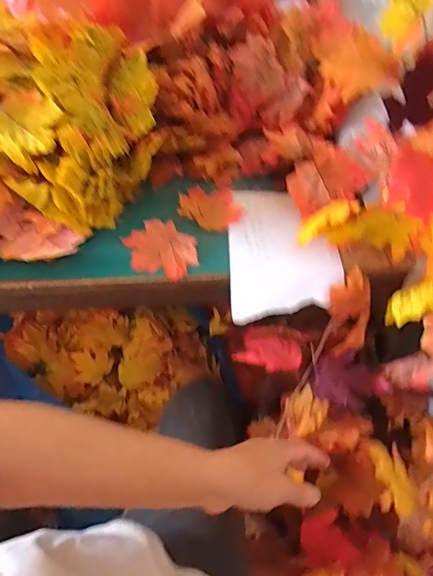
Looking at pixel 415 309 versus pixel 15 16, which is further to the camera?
pixel 15 16

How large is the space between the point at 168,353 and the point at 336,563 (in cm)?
51.0

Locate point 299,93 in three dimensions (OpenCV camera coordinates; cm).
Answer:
(11.9, -27.8, 57.8)

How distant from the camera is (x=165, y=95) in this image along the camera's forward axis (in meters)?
0.564

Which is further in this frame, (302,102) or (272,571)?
(272,571)

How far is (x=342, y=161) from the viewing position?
1.706 feet

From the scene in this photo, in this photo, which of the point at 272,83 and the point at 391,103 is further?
the point at 272,83

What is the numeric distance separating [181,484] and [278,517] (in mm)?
411

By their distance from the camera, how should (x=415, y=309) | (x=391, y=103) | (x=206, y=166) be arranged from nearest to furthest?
(x=391, y=103), (x=415, y=309), (x=206, y=166)

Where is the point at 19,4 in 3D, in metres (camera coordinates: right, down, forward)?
(-0.313, -0.450, 0.642)

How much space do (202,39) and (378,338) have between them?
658 mm

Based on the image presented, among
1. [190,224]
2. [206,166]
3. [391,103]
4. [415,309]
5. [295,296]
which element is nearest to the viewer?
[391,103]

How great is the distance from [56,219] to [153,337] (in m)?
0.476

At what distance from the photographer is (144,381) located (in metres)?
0.925

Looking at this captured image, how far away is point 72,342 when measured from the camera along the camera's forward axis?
3.164 ft

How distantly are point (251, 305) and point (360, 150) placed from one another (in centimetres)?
26.6

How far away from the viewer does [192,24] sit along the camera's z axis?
555 millimetres

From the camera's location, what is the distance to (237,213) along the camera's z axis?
1.801 feet

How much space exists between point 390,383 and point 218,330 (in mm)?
429

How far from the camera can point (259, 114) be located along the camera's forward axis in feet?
2.040

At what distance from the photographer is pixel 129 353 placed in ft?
3.049

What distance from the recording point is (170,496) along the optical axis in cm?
32.0

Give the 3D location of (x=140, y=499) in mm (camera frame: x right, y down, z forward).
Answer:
(-59, 165, 315)
